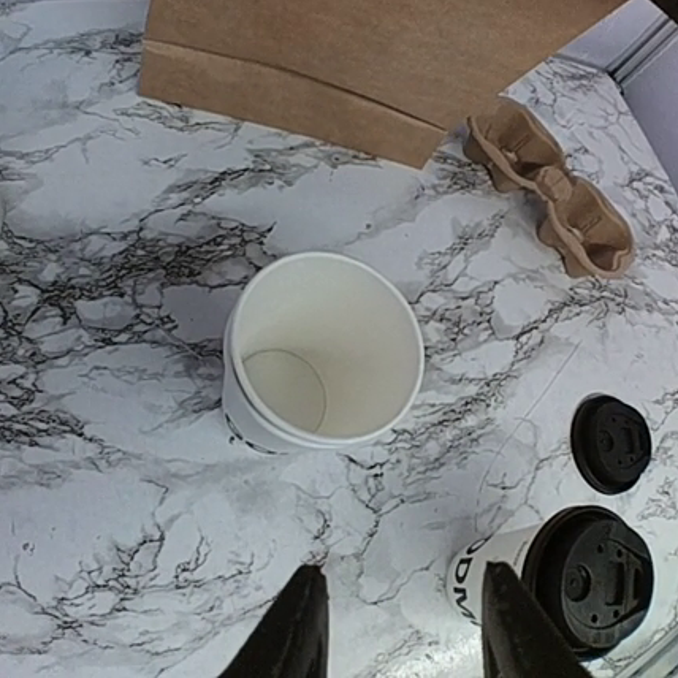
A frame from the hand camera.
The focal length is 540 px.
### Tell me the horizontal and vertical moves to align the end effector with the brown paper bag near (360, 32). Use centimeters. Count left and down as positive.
[+2.8, -11.9]

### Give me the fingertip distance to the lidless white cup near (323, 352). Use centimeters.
22.7

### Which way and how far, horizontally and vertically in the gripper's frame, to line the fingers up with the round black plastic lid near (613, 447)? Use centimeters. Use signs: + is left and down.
[-18.0, +19.4]

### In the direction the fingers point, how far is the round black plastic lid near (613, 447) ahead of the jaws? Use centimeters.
27.0

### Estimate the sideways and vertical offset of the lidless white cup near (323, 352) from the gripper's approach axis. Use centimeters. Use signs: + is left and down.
[+4.6, +6.7]

